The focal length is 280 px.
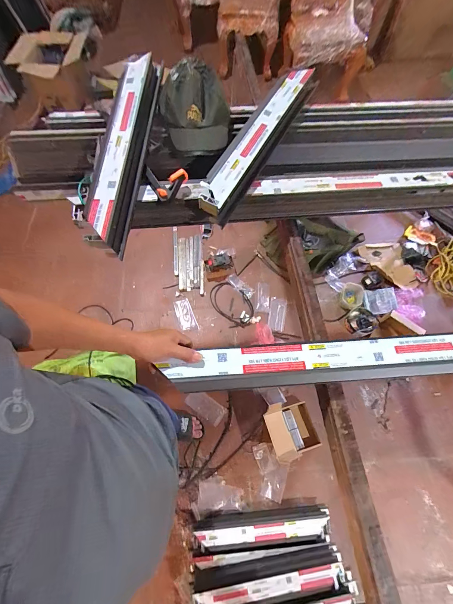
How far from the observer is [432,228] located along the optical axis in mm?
1794

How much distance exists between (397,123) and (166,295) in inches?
47.16

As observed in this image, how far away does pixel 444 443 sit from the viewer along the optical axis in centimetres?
127.6

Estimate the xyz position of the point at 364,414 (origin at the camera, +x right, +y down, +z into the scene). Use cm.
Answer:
(64.9, 52.8, 132.7)

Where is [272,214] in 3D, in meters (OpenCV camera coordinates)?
(0.118, -0.224, 0.723)

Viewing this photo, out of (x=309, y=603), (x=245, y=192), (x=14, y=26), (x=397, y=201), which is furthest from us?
(x=14, y=26)

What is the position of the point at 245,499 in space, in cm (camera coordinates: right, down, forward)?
(8.0, 81.6, 117.0)

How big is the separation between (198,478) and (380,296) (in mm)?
1306

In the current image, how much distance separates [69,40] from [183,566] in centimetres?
264.2

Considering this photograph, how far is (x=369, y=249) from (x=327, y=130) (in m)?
1.13

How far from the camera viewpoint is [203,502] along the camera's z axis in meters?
1.17

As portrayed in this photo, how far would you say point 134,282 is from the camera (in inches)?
61.36

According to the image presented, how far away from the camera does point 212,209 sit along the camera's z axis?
25.20 inches

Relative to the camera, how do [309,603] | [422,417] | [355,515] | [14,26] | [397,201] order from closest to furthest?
[355,515], [397,201], [309,603], [422,417], [14,26]

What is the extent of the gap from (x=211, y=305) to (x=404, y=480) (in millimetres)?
1174

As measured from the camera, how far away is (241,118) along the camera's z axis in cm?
75.2

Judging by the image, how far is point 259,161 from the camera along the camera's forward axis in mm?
687

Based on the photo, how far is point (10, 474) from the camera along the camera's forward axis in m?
0.20

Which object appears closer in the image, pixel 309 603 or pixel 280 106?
pixel 280 106

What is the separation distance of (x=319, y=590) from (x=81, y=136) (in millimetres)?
1572

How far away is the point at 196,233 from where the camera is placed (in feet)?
5.63

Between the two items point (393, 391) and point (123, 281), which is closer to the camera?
point (393, 391)

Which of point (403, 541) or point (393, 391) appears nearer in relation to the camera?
point (403, 541)
